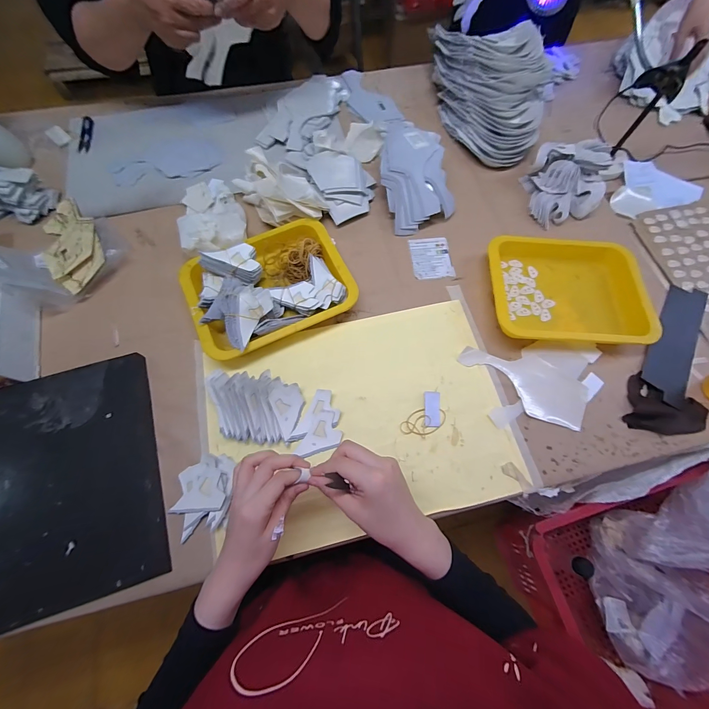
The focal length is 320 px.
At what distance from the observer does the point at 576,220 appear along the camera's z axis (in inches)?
23.57

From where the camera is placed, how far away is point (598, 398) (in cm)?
49.2

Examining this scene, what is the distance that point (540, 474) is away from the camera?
0.450 m

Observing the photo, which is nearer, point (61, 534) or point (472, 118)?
point (61, 534)

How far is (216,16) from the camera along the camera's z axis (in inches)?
19.51

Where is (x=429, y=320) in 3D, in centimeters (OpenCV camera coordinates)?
(12.8, -5.7, 53.1)

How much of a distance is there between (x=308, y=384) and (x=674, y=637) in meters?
0.917

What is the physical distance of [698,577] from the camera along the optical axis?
72.7 cm

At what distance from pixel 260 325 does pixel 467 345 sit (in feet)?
1.074

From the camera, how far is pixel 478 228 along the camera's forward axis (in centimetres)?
59.8

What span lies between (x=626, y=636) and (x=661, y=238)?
831 mm

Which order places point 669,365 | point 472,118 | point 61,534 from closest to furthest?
point 61,534
point 669,365
point 472,118

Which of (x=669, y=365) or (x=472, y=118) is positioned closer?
(x=669, y=365)

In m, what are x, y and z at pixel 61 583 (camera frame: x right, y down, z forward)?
(-0.346, 0.271, 0.373)

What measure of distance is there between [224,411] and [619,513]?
3.001ft

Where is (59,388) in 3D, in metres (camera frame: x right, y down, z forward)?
(-0.423, 0.049, 0.453)

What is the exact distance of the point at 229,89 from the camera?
713 millimetres

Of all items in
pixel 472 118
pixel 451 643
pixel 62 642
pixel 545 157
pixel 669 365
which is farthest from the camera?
pixel 62 642

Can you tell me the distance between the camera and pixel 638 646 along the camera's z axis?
654 millimetres

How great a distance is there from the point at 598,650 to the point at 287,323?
0.947m

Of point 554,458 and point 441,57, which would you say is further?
point 441,57

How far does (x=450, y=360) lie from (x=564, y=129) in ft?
2.075

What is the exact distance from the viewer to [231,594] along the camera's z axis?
1.010 feet
